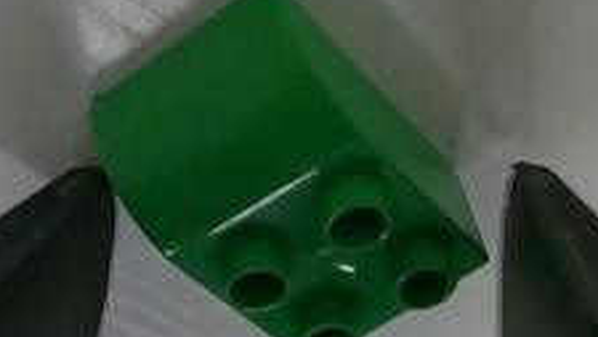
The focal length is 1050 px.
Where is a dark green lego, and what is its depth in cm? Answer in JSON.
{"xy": [261, 160], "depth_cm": 12.8}
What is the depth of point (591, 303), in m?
0.094
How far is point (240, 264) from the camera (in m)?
0.130
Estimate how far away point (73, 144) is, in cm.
14.5
